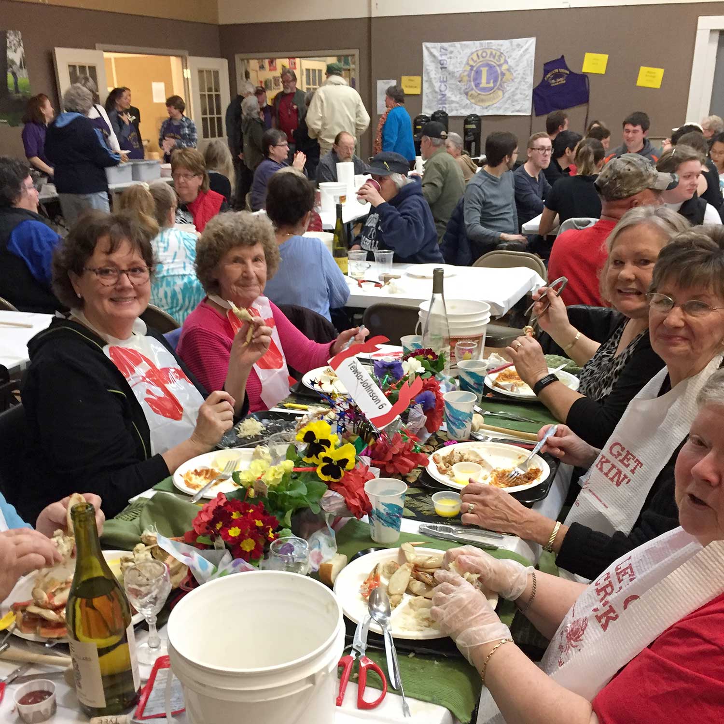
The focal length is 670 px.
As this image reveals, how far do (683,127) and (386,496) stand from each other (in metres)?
6.53

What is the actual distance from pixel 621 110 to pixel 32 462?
1003 centimetres

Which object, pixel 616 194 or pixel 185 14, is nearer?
pixel 616 194

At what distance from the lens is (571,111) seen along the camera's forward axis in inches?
395

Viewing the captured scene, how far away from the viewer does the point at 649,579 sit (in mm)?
1143

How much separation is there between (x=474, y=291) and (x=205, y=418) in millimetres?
2231

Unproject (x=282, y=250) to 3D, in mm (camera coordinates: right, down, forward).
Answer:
(-405, -567, 3439)

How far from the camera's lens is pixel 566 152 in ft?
23.4

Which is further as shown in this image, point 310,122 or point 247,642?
point 310,122

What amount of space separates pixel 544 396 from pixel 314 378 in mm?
794

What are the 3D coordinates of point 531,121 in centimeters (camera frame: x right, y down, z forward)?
(259, -367, 1030)

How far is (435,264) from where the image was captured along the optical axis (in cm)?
450

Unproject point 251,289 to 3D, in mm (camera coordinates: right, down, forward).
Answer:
(-420, -274, 2561)

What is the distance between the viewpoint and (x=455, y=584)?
1190mm

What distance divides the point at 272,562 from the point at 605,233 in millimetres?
2750

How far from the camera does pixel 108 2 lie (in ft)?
31.7

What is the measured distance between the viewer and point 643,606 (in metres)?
1.08

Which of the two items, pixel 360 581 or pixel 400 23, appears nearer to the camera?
pixel 360 581

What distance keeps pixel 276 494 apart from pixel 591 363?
1.49 metres

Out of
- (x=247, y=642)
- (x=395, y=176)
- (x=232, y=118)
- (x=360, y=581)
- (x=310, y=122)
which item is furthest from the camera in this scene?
(x=232, y=118)

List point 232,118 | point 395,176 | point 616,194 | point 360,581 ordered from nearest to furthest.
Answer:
1. point 360,581
2. point 616,194
3. point 395,176
4. point 232,118

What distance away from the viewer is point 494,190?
218 inches

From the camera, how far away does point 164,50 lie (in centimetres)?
1068
